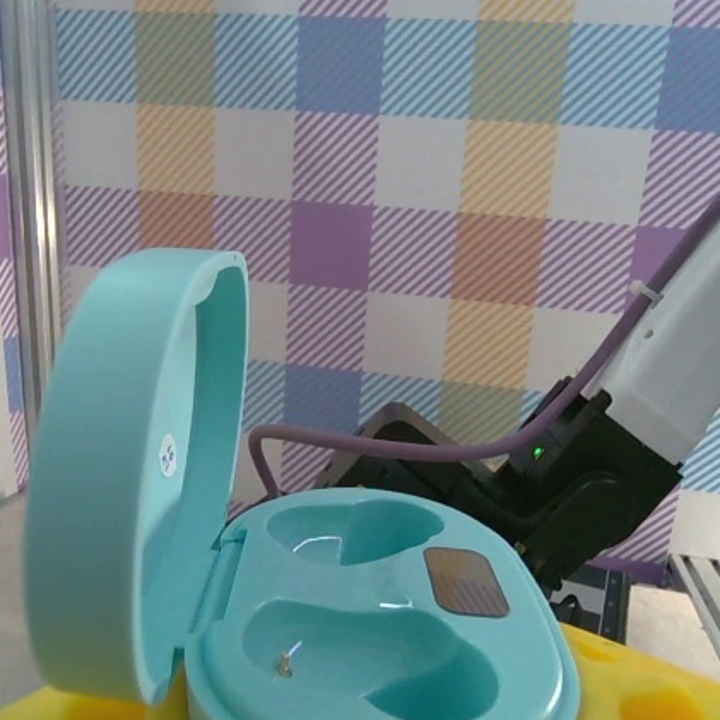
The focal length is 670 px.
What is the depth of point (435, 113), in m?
0.66
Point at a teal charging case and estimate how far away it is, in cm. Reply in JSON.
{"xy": [371, 650], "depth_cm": 6.8}
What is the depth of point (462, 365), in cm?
71.9
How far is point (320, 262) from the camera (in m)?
0.72
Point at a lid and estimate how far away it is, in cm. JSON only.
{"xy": [139, 414], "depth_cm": 5.1}
